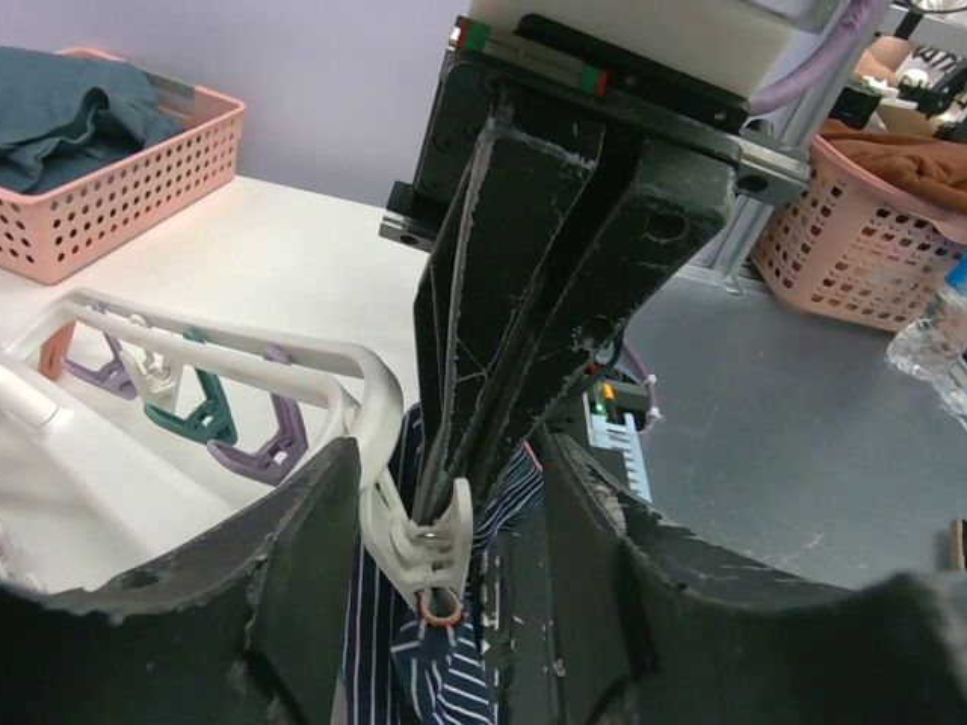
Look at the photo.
### If the image is cropped to the columns between its left edge and the white clip @ <419, 555>'s center, is the purple clip @ <98, 376>'s center inside the crop?
yes

### Turning the image 90 degrees counterclockwise, in which half would the purple clip @ <98, 376> land, bottom or top?
bottom

### If the image were displayed upside down on a monitor, which of the white clip @ <419, 555> or the purple clip @ <98, 376> would a viewer see further up the screen?
the white clip

